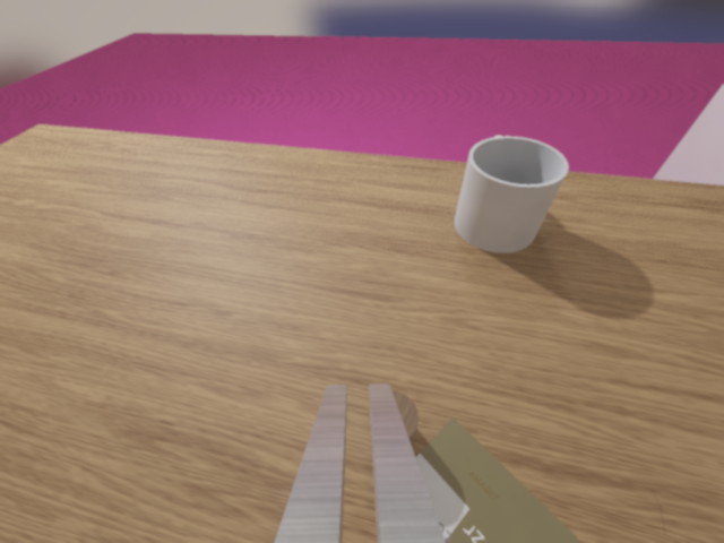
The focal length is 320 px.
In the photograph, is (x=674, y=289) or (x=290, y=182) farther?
(x=290, y=182)

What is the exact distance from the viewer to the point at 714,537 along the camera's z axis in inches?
6.79

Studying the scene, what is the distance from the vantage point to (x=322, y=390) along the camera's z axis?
233 millimetres

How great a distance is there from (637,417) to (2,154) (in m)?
0.82

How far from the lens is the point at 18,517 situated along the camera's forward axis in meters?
0.19

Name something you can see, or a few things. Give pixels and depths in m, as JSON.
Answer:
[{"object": "card", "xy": [482, 494], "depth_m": 0.188}, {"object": "mug", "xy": [503, 204], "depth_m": 0.271}]

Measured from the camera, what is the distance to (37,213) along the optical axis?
0.39m

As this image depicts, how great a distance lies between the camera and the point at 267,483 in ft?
0.65

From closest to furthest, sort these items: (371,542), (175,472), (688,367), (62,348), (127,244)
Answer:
(371,542) → (175,472) → (688,367) → (62,348) → (127,244)

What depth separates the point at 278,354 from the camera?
0.25 metres

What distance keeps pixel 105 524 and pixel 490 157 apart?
402 millimetres

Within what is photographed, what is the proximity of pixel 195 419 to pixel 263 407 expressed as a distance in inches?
1.85

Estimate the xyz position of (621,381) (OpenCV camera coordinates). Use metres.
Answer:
(0.184, 0.078, 0.228)

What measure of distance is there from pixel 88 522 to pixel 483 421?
24.8 cm

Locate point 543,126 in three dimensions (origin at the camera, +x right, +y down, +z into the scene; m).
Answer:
(1.295, -1.037, 2.296)

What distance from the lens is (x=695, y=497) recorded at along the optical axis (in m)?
0.18

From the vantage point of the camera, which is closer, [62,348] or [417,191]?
[62,348]

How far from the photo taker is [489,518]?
0.595 feet
